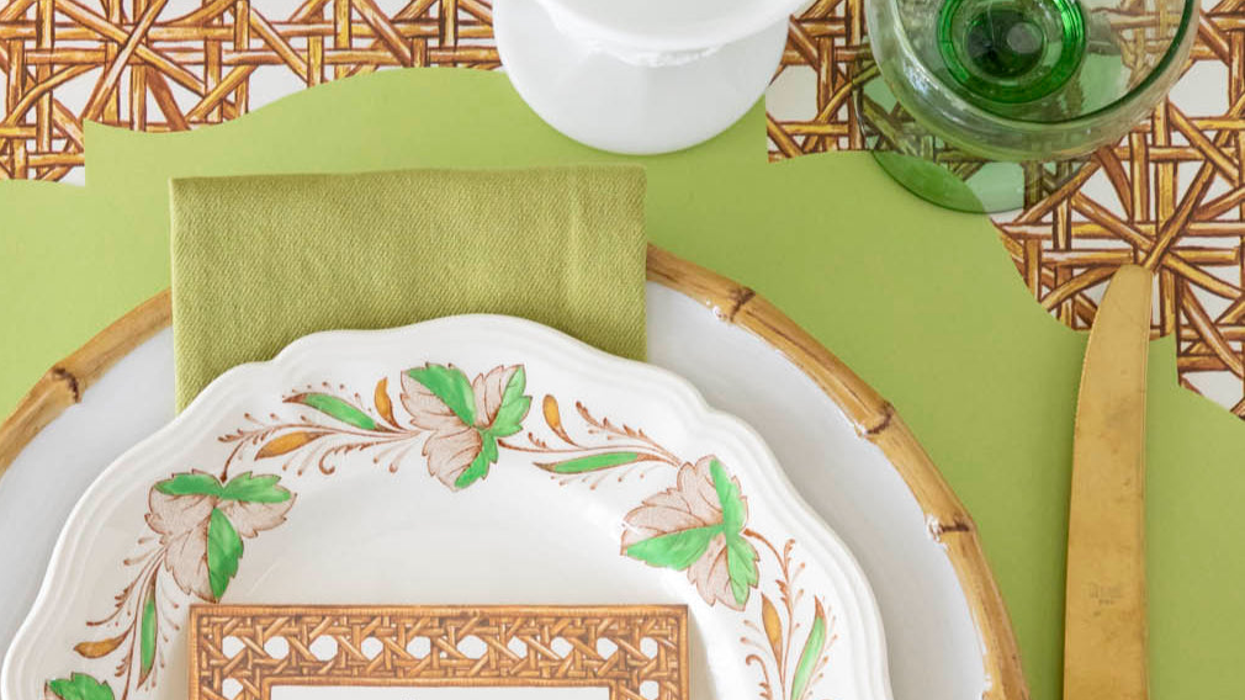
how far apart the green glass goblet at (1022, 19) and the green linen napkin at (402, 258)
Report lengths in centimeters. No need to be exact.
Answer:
13 cm
